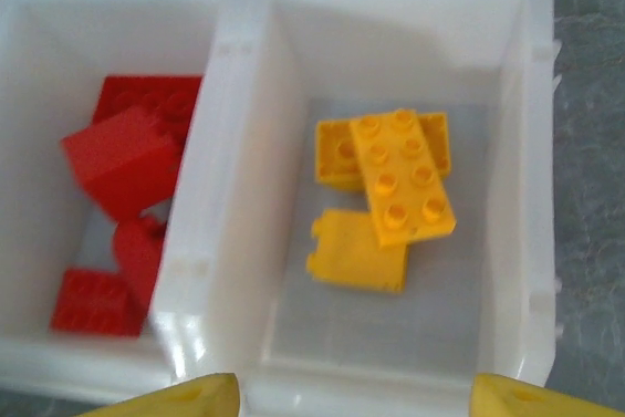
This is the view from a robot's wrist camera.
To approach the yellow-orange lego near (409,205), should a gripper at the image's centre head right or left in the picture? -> Right
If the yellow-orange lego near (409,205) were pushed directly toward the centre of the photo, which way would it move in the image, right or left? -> Left
